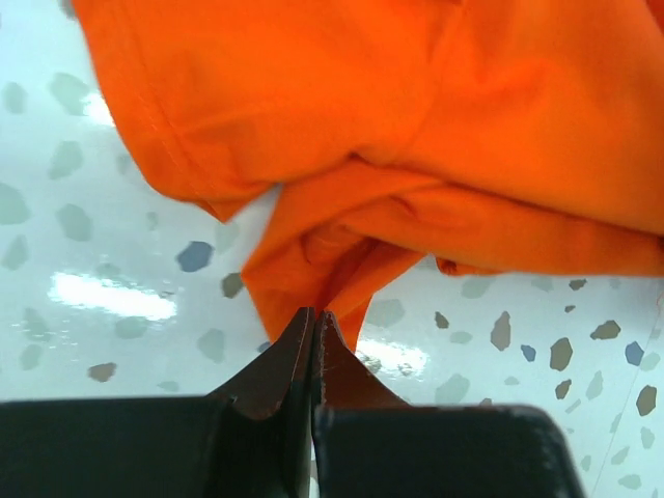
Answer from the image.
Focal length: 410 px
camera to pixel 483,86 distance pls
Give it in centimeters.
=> Estimated at 18.2 centimeters.
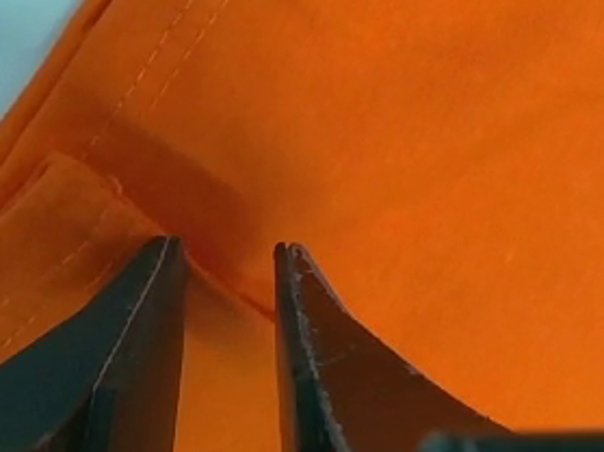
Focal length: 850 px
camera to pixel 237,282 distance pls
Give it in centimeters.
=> Estimated at 17.2 centimeters.
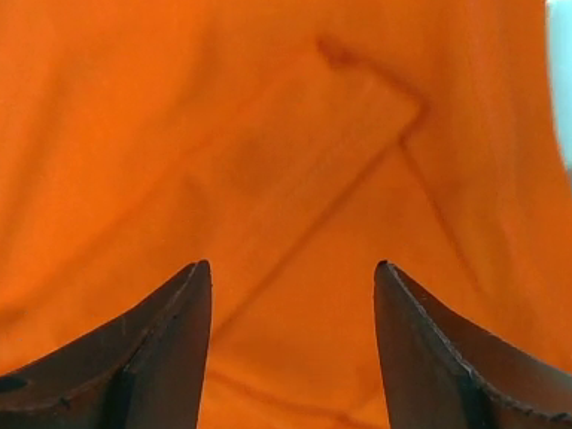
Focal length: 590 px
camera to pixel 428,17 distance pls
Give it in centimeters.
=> Estimated at 18.8 centimeters.
